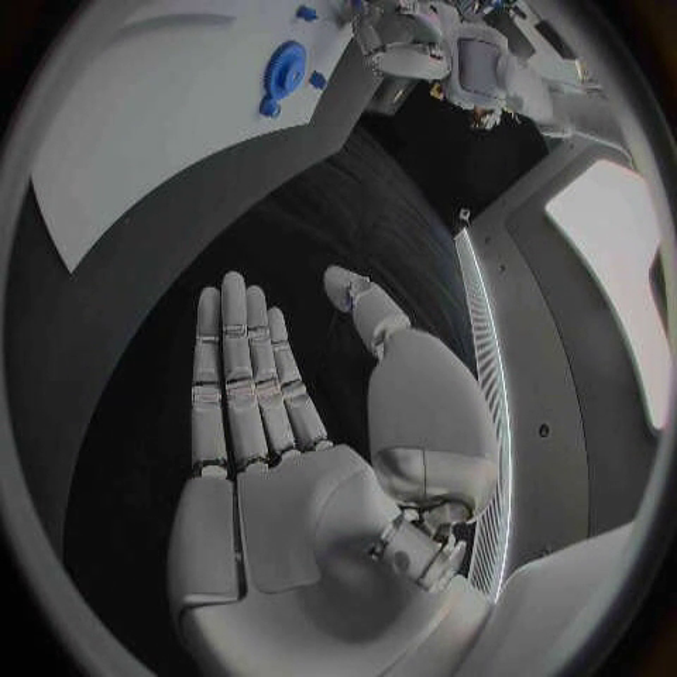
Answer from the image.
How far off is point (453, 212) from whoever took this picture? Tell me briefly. Depth: 242.6 cm.
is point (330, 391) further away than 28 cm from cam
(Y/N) Y
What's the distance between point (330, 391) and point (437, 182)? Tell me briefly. About 306.7 cm, straight-line.
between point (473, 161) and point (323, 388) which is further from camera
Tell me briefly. The farther one is point (473, 161).
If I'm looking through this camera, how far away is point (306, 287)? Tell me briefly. 68.7 cm.
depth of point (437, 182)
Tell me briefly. Close to 225.6 cm.
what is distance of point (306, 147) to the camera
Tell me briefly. Roughly 35.5 cm from the viewpoint.
